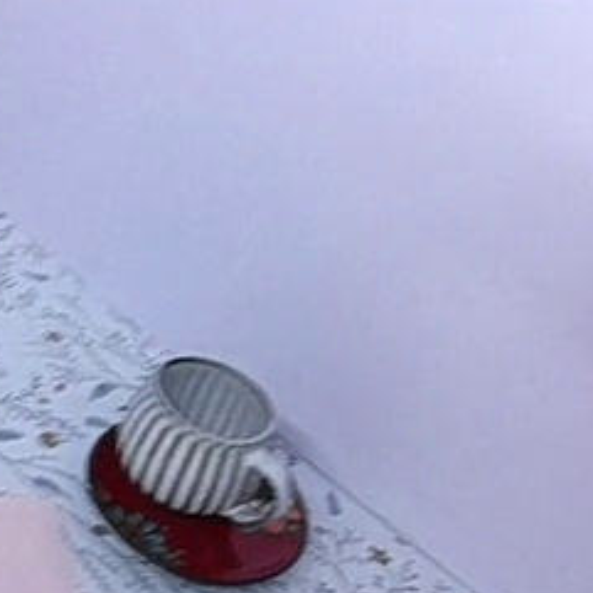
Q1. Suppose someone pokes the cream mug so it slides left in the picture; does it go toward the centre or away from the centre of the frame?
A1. away from the centre

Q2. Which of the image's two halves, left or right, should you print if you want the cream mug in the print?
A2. left

